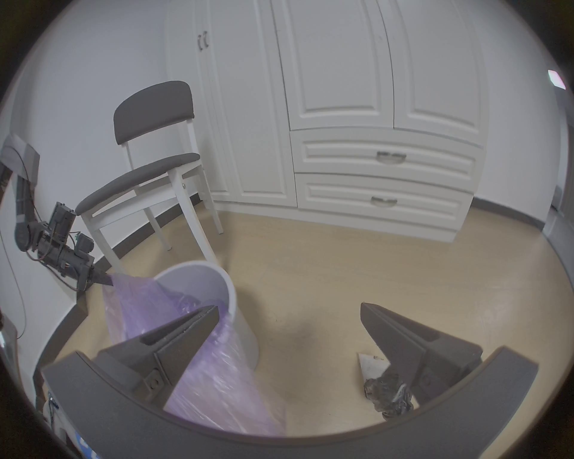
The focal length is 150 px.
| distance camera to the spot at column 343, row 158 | 55.2cm |
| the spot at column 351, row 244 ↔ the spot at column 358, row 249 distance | 3.9cm |
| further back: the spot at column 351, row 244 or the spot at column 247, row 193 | the spot at column 247, row 193 |
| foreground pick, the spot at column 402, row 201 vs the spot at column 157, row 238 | the spot at column 402, row 201 |
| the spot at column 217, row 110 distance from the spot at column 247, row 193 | 48.5cm |
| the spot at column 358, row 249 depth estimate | 60.5cm |
